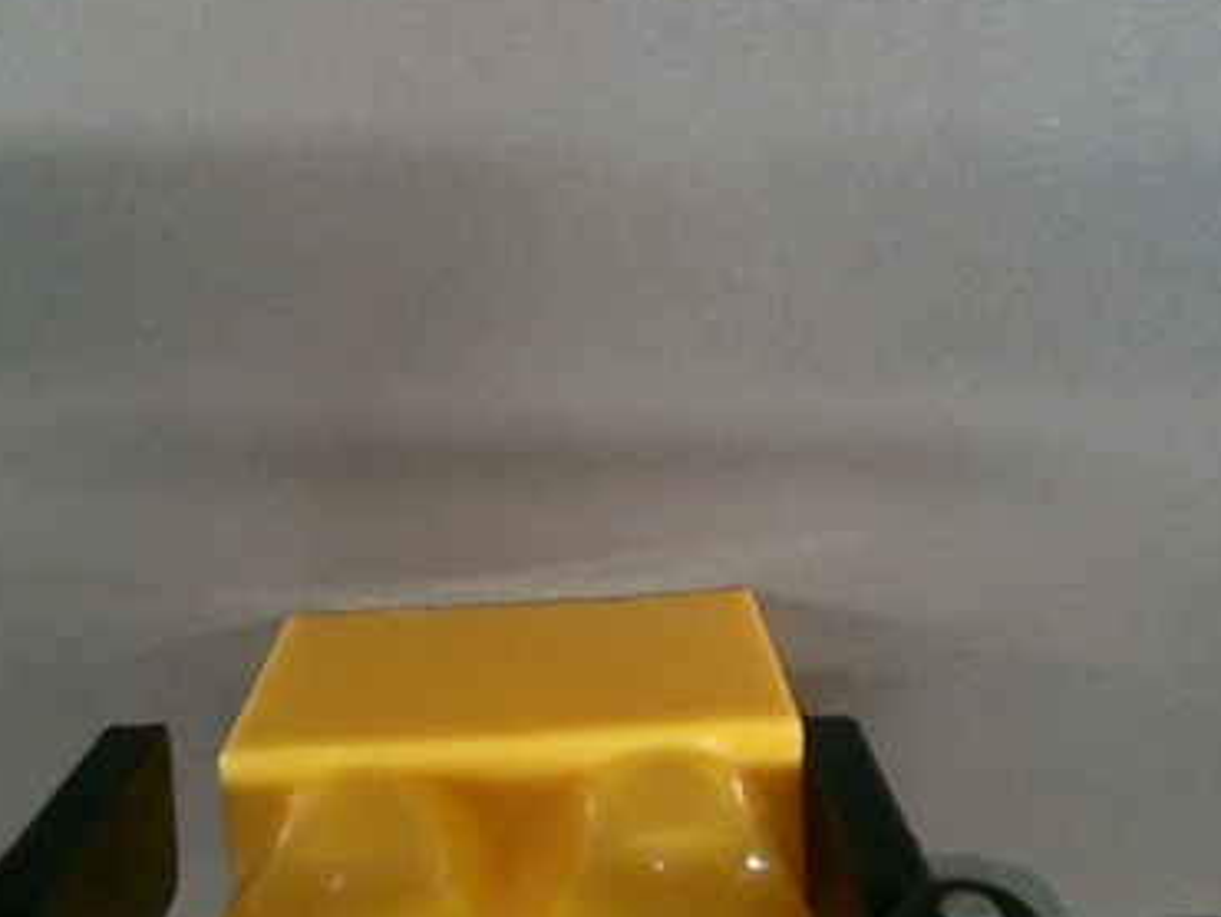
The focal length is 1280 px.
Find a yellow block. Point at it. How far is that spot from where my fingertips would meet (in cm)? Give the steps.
Where the fingertips would meet: at (487, 764), depth: about 16.4 cm
Yellow block: at (526, 796), depth: about 13.7 cm
Ahead = object depth - fingertip depth = 13.7 - 16.4 = -2.7 cm
Right of the fingertips: about 0.6 cm
Down from the fingertips: about -0.7 cm
Distance = sqrt(ahead^2 + right^2 + down^2) = sqrt((-2.7)^2 + 0.6^2 + (-0.7)^2) = 2.9 cm
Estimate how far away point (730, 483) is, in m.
0.17
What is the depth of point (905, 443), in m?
0.17
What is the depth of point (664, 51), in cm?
15.9
